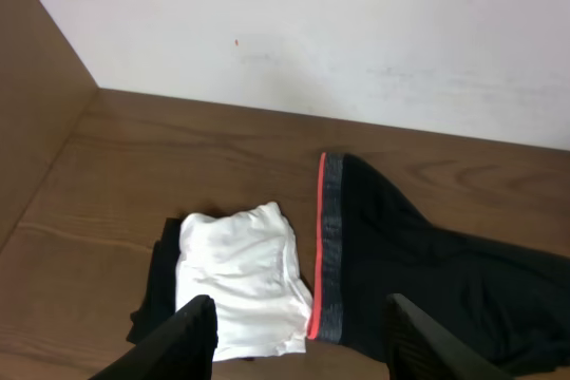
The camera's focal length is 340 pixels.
lateral move to align with the white garment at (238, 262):
left by 9 centimeters
forward gap from the gripper tips along the gripper's pointing direction to the white garment:
35 centimeters
